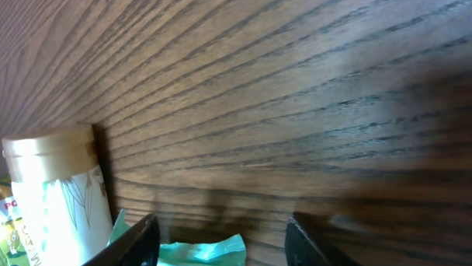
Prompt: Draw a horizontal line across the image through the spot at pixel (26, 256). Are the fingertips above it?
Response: yes

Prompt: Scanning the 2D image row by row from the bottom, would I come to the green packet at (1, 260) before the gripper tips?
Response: yes

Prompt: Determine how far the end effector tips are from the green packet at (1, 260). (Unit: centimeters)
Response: approx. 20.7 cm

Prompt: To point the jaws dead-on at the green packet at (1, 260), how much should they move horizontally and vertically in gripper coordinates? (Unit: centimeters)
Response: left by 17.1 cm, then down by 9.8 cm

